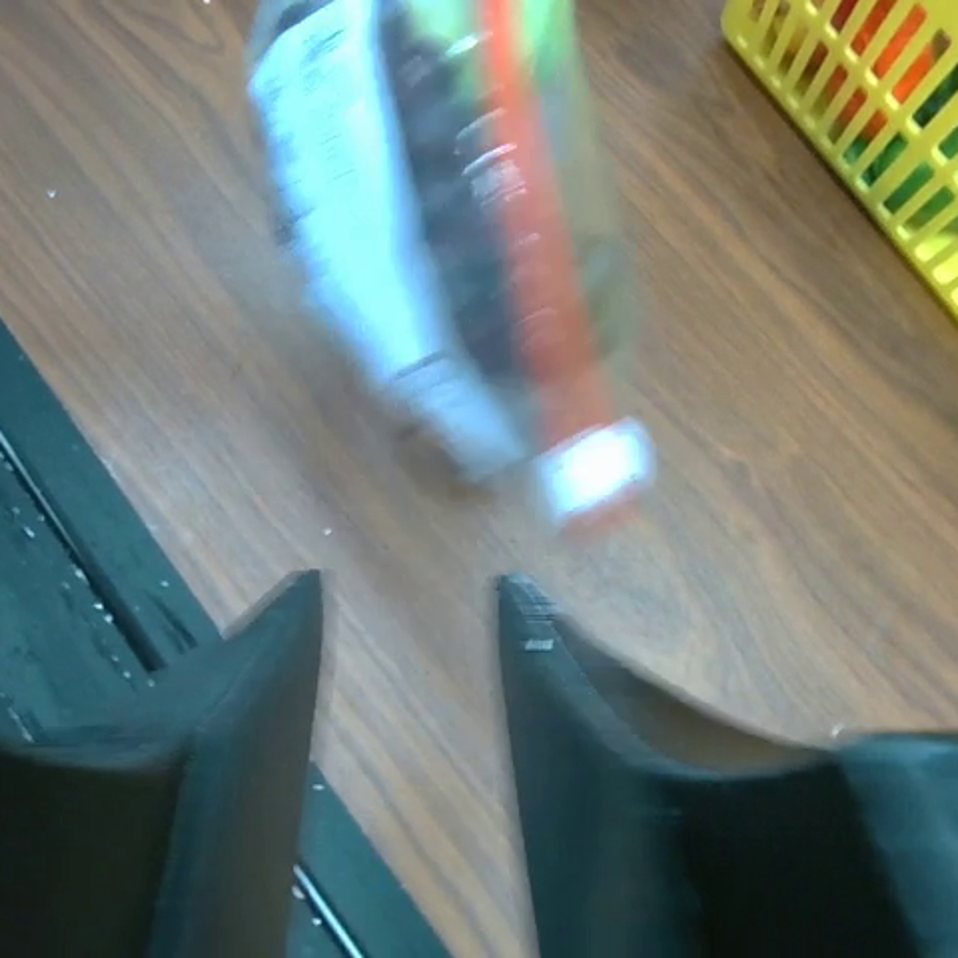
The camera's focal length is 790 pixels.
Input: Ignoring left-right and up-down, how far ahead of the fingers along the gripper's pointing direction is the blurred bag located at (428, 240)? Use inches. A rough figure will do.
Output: 4
